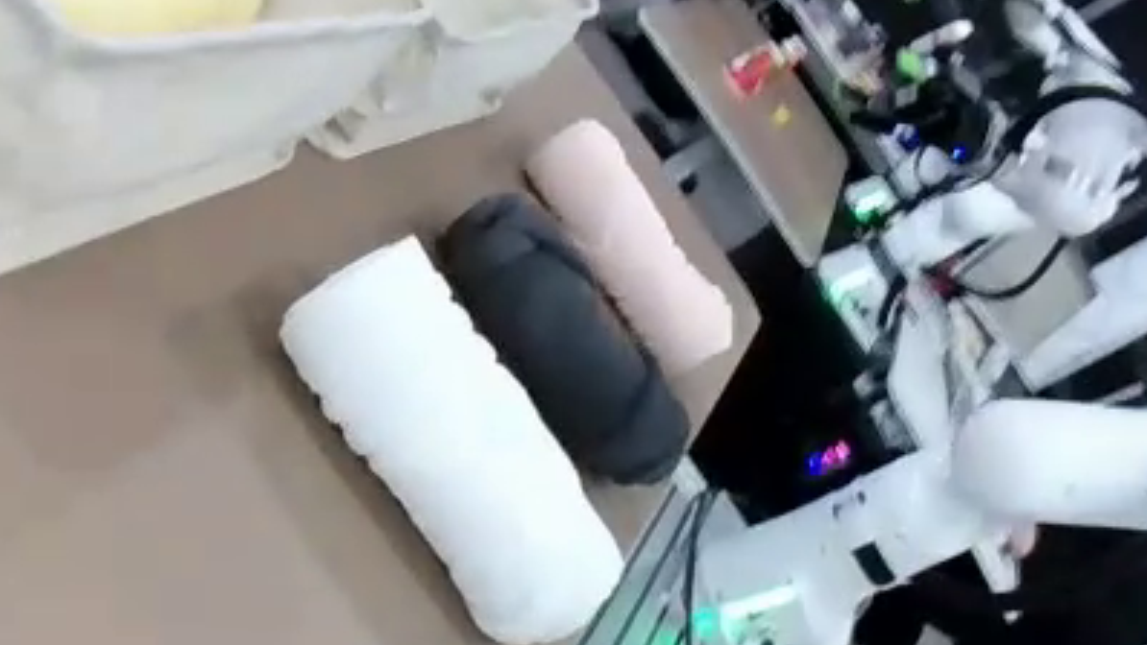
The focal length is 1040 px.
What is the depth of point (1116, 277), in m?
3.764
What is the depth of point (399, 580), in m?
0.510
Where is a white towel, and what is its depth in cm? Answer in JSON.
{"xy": [396, 361], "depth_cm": 48.9}
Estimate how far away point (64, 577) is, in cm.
37.1
